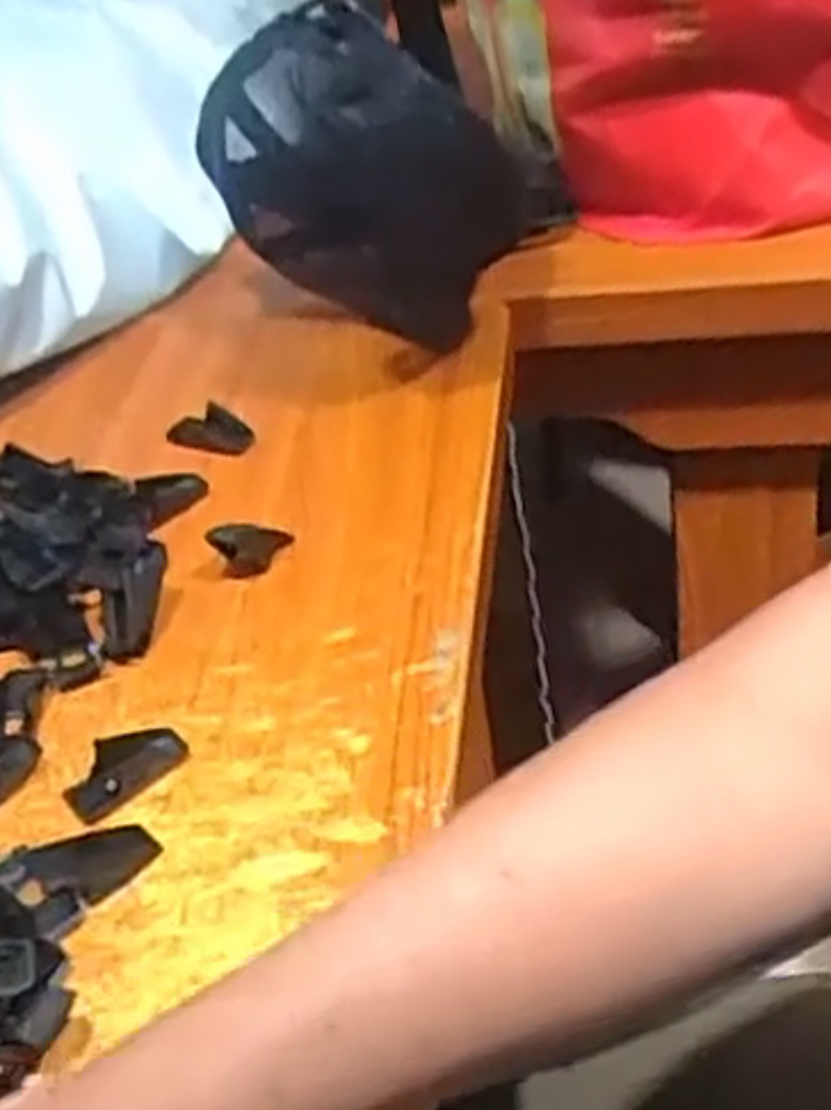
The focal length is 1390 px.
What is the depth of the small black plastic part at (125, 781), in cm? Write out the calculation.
Edges: (68, 806), (175, 730)
True size ≈ 4.4 cm
Size in the image = sqrt((175 - 68)^2 + (806 - 730)^2) = 131 px
Depth = focal length * true size / size in the image = 1390 * 4.4 / 131 = 46.7 cm
